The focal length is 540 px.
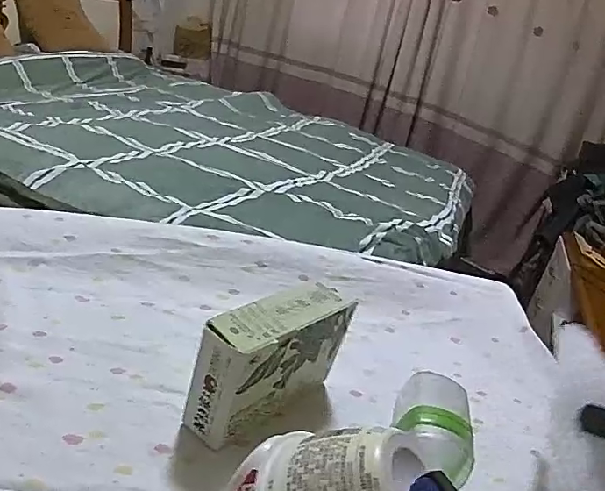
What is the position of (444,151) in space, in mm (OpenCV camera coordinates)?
(825, -552, 3018)

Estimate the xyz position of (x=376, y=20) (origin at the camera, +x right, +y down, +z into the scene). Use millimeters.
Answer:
(489, -1333, 3008)

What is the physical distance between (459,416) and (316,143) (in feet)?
5.669

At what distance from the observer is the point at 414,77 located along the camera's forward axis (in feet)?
9.876

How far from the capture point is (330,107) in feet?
10.569

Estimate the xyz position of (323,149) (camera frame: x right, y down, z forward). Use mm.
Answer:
(81, -341, 1911)

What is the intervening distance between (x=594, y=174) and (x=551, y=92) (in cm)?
72.7

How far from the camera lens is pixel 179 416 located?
30.2 centimetres

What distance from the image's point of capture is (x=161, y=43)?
10.931ft

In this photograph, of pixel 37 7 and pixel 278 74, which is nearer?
pixel 37 7

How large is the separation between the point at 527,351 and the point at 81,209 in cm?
82.7

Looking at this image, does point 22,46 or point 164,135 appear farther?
point 22,46

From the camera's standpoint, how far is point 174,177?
1.247 metres

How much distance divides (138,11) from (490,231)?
240.4 cm

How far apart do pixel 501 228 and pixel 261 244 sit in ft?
8.962

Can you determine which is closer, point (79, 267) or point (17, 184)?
point (79, 267)

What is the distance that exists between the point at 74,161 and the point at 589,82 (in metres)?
2.724

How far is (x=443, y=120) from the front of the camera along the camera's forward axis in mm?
3009

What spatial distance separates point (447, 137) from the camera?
2.992m

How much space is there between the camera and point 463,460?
284 millimetres

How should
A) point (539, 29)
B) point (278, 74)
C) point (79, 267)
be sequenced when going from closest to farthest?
point (79, 267) < point (539, 29) < point (278, 74)

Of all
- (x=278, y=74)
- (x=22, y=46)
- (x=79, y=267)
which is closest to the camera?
(x=79, y=267)

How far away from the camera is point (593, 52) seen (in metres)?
2.594
